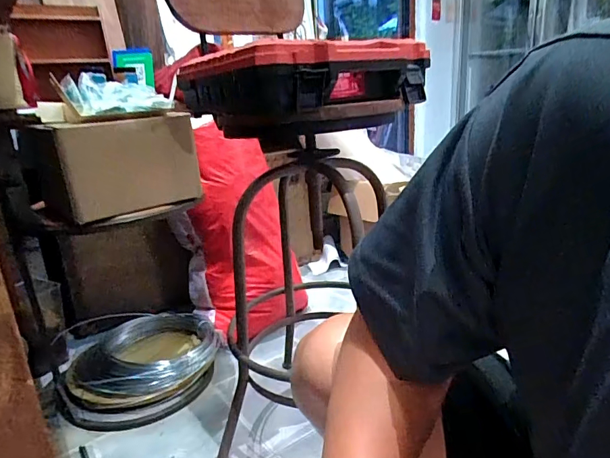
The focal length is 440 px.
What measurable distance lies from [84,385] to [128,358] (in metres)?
0.281

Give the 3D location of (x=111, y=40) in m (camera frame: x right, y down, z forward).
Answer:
(-0.748, -0.727, 1.689)

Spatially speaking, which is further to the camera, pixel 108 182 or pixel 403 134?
pixel 403 134

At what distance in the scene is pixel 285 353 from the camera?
1.282 meters

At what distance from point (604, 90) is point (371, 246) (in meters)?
0.205

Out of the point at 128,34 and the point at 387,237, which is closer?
the point at 387,237

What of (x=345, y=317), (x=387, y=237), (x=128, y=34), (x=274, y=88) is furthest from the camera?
(x=128, y=34)

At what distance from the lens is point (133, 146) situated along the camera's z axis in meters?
0.962

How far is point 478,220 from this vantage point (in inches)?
10.07

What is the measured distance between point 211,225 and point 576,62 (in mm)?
1208

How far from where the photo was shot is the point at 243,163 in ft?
4.576

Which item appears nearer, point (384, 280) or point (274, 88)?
point (384, 280)

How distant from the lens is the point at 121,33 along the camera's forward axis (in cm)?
171.0

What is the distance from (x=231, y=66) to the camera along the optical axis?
2.055ft

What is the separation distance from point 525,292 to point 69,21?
1755 millimetres

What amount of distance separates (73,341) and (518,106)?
1587 millimetres

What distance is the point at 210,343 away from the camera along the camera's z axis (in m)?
1.261

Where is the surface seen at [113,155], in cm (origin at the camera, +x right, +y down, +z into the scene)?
(-42.2, -16.1, 96.5)

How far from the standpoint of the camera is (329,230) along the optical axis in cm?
194.1

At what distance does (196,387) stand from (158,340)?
31.7 cm

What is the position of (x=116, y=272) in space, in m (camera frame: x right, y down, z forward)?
(-0.642, 0.148, 1.491)

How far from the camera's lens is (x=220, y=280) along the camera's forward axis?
4.543ft

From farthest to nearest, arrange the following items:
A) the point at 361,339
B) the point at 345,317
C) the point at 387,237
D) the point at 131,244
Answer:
the point at 131,244, the point at 345,317, the point at 361,339, the point at 387,237
